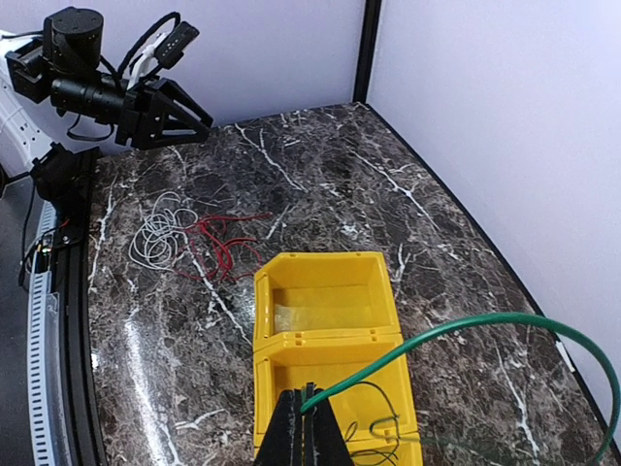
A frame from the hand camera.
Question: From where this photo was taken, how far away is the point at <499, 369> in centimetres? Reply in plain English.
Answer: The distance from the camera to the point at <499, 369> is 41.4 centimeters.

Question: From where this photo was taken, how far away is the point at <213, 59> in centimetres? Reply in plain English.
Answer: The distance from the camera to the point at <213, 59> is 67.2 centimeters.

Question: From where this photo was taken, how far away is the point at <94, 289> in centimetres? Reply in plain English.
Answer: The distance from the camera to the point at <94, 289> is 47.1 centimeters.

Question: From where this photo was taken, how far away is the point at <71, 355> in centimetres? Reply in plain English.
Answer: The distance from the camera to the point at <71, 355> is 39.7 centimeters.

